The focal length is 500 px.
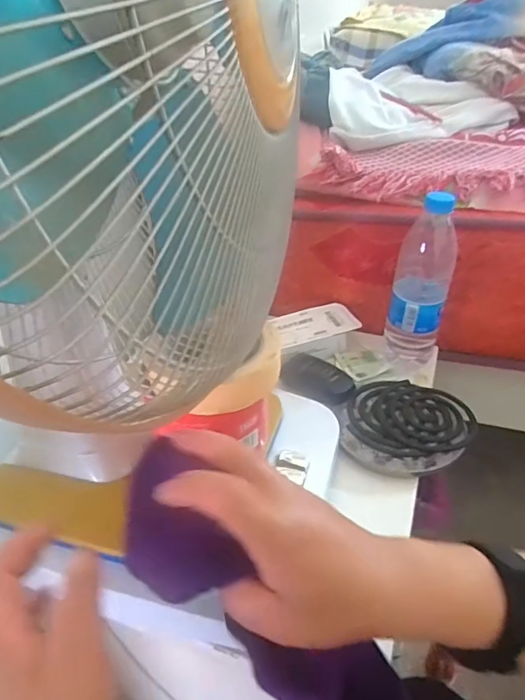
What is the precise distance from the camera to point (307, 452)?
487mm

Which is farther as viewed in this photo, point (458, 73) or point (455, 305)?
point (458, 73)

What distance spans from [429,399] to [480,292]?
0.17 metres

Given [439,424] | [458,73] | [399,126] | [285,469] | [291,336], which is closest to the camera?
[285,469]

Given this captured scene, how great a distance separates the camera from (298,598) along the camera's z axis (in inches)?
10.37

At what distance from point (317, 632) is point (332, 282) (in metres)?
0.52

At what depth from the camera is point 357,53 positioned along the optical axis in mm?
1301

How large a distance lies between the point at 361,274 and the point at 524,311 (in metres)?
0.21

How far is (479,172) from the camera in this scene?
65.0 cm

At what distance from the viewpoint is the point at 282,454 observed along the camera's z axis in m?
0.48

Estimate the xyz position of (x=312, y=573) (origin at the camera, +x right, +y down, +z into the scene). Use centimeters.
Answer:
(2.6, 11.7, 26.2)

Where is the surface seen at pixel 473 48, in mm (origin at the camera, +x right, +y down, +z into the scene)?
(341, -486, 806)

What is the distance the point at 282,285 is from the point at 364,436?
0.964 ft

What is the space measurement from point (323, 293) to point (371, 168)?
18.4 centimetres

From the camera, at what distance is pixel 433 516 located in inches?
38.52

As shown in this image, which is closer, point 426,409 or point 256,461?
point 256,461

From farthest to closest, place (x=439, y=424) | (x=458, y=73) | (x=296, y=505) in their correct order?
(x=458, y=73) > (x=439, y=424) > (x=296, y=505)

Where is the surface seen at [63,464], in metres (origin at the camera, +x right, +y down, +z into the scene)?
(-0.177, 0.102, 0.444)

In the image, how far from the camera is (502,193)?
2.058 feet

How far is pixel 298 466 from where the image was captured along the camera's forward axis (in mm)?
465

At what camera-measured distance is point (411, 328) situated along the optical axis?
1.984ft

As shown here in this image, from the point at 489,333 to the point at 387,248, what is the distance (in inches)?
6.95

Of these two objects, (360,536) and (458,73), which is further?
(458,73)
